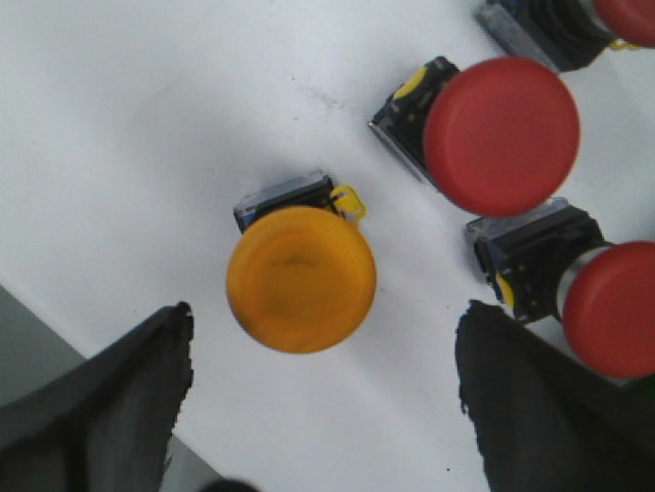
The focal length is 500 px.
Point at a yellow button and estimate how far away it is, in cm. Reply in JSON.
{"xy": [302, 280], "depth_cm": 12.5}
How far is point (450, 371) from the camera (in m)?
0.22
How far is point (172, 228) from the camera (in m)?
0.19
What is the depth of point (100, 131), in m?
0.18
